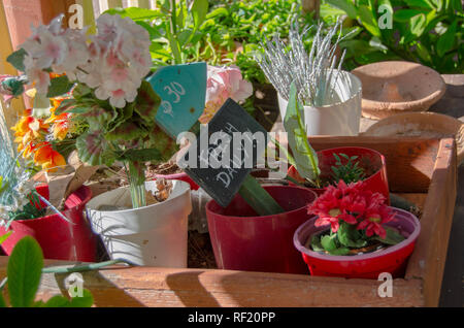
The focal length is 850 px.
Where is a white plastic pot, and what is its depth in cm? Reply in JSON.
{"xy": [144, 227], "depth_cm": 117.5}
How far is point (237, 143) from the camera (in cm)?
116.5
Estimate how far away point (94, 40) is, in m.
1.007
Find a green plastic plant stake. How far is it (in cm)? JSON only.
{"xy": [259, 197], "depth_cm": 118.0}
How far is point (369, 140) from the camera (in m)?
1.409
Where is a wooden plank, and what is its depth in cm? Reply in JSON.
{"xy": [435, 225], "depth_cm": 112.8}
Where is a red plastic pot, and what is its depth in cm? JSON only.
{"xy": [364, 260], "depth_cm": 104.2}
